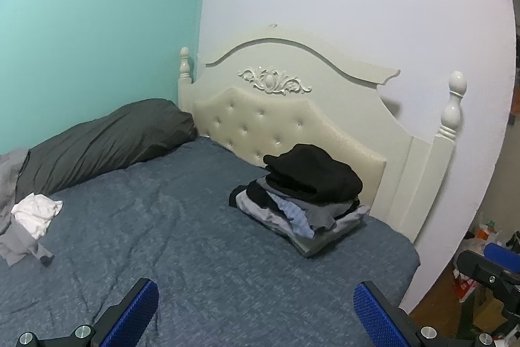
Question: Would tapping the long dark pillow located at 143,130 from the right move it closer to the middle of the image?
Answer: No.

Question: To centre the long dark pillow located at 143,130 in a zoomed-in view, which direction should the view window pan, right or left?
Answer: Left.

